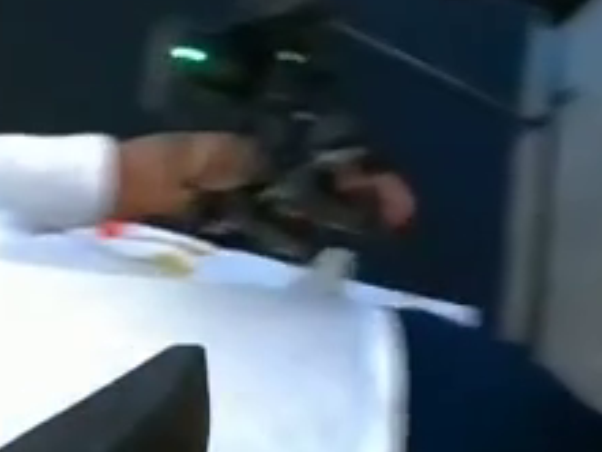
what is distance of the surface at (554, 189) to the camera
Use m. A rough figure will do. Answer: Approximately 2.37 m.
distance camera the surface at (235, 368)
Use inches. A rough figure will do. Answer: I'd say 30 in.
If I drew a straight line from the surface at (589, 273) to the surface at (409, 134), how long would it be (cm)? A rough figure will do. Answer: It's about 68 cm.
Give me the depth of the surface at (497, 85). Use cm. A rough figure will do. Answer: 269 cm.
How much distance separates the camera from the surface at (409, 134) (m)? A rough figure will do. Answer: 2.50 m or so.
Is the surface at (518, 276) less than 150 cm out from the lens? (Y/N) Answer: N
